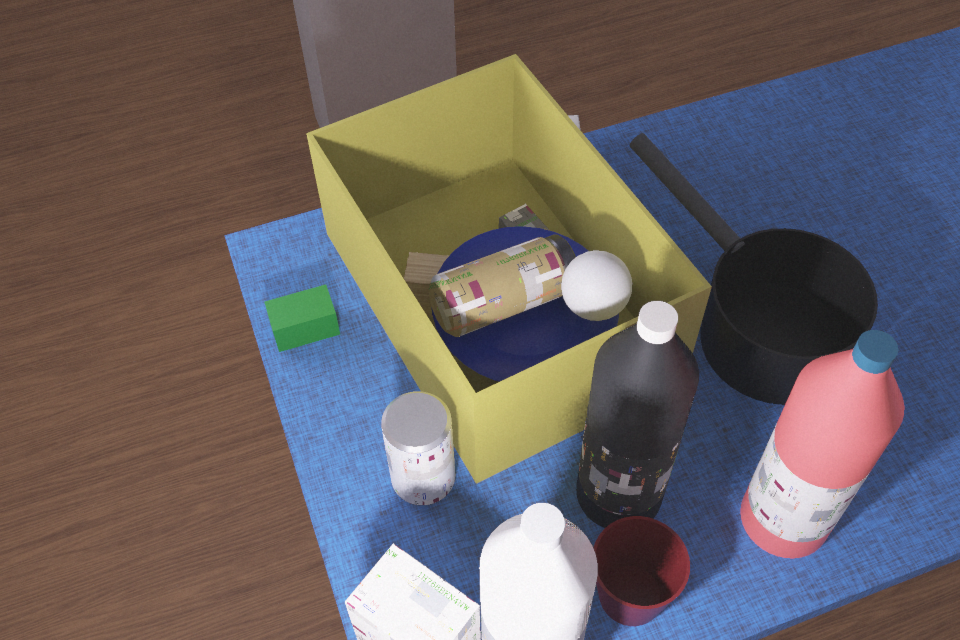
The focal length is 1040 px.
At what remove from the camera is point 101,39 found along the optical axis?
286.2cm

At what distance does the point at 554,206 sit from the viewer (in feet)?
4.15

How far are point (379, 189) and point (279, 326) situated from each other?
0.717 ft

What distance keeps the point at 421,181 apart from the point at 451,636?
619mm

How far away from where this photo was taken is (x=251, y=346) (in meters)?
2.28

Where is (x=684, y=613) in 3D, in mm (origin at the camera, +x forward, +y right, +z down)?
(994, 195, 279)

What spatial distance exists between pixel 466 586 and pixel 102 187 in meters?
1.88

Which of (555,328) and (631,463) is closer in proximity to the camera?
(631,463)

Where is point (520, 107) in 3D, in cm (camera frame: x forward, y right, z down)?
(123.5, 4.8, -25.1)

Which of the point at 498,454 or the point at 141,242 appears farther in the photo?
the point at 141,242

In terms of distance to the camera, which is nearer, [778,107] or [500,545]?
[500,545]

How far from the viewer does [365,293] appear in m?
1.20

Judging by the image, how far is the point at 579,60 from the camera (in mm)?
2792

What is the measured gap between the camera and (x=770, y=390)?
3.620ft

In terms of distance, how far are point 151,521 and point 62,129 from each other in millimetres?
1157

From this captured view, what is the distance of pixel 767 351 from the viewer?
1.05 metres

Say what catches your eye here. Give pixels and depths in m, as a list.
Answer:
- cup [639, 569]: 1.015 m
- ball [596, 285]: 1.028 m

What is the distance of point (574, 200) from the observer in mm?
1203
